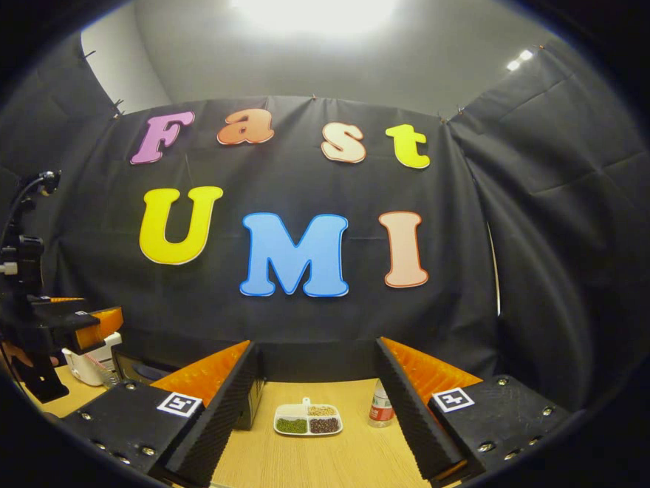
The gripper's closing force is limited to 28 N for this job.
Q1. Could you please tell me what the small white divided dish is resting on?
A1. The white divided dish is on the wooden table.

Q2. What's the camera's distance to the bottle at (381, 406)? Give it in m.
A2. 0.364 m

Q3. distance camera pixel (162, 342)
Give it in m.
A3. 0.576 m

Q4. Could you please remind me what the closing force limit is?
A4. It is 28 N.

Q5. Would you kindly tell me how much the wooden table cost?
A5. I'm sorry, but the table's price can't be told from the photo.

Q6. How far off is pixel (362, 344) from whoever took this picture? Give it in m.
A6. 0.683 m

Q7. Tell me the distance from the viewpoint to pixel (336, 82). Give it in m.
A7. 1.738 m

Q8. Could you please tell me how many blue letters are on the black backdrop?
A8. There is one blue letter on the backdrop.

